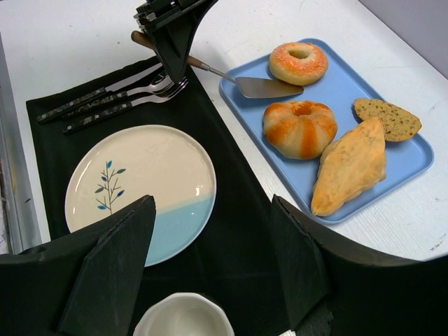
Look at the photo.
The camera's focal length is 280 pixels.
the blue tray seen at [343, 84] sideways distance from gripper ... right: 8.2 in
forward gap from fingertips along the gripper's axis to the blue tray seen at [343, 84] ... 13.1 in
lateral correction for the spatula seen at [262, 87] ... right
fingertip plane to the spatula seen at [262, 87] ... 12.2 in
